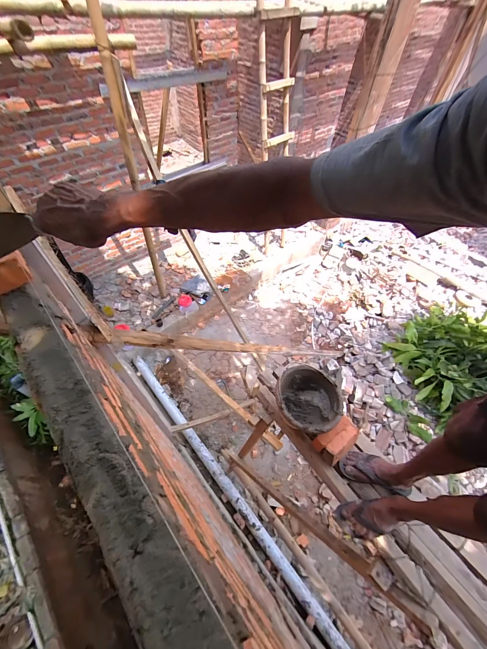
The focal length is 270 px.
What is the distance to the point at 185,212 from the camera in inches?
13.10

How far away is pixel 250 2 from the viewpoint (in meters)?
1.720

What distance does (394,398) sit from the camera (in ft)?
7.783

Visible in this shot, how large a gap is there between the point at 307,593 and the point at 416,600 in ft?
4.281

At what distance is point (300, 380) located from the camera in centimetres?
109.1

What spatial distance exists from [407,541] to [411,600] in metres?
0.144

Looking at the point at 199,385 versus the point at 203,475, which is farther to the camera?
the point at 199,385

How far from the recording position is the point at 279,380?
99.4 centimetres

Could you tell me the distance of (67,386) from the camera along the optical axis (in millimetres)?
391

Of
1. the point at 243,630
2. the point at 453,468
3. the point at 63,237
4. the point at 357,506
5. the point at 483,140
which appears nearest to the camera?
the point at 483,140

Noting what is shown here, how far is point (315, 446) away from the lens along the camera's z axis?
3.287 feet

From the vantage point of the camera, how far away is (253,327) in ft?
9.650

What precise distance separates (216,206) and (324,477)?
1.023 metres

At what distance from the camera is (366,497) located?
934 mm

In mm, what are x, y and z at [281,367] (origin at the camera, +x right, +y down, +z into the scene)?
(382, 431, 2682)

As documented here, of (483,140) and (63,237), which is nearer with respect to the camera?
(483,140)

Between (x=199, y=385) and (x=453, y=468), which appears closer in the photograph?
(x=453, y=468)

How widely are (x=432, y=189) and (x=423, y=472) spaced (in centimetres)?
91.2

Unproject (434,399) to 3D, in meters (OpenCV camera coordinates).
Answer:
(1.622, 0.635, 2.260)

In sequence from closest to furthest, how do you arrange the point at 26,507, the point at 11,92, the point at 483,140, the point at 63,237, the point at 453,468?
the point at 483,140 → the point at 63,237 → the point at 453,468 → the point at 11,92 → the point at 26,507

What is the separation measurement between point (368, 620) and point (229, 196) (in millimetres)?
2634

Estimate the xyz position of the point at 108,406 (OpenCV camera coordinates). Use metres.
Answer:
(-0.218, 0.131, 0.428)

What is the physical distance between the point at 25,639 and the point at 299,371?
2336 mm
